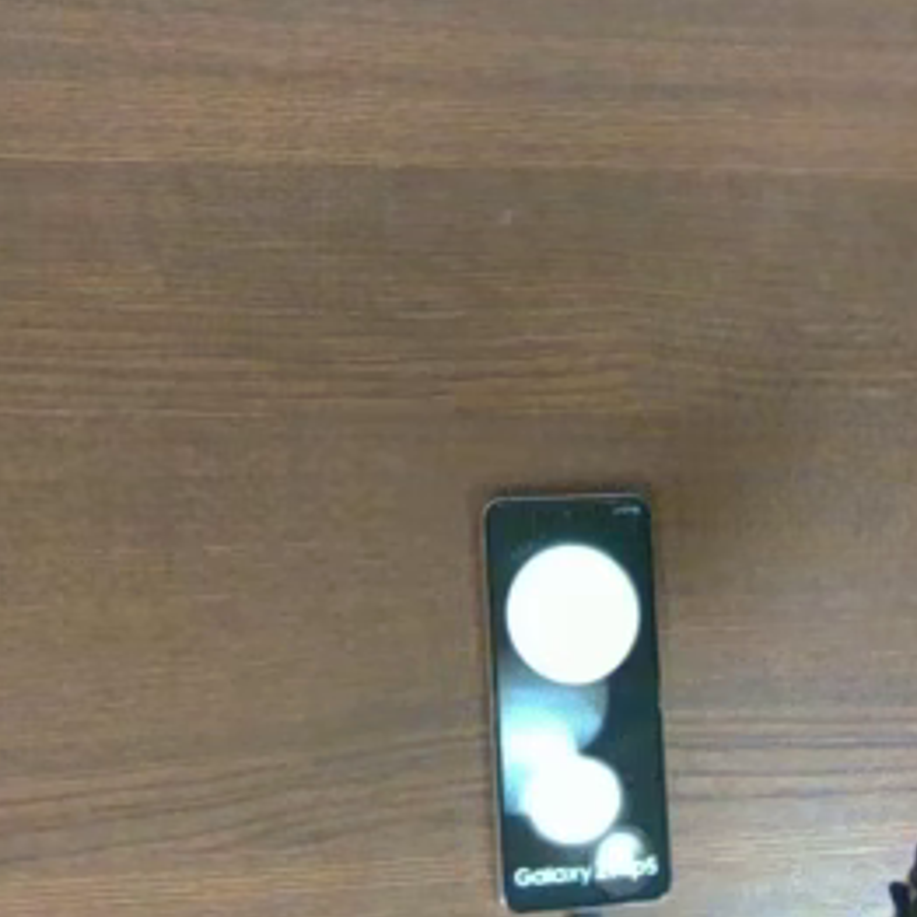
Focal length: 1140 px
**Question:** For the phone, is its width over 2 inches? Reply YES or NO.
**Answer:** YES

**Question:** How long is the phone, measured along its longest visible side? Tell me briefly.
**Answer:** The longest side of the phone is approximately 6.4 inches.

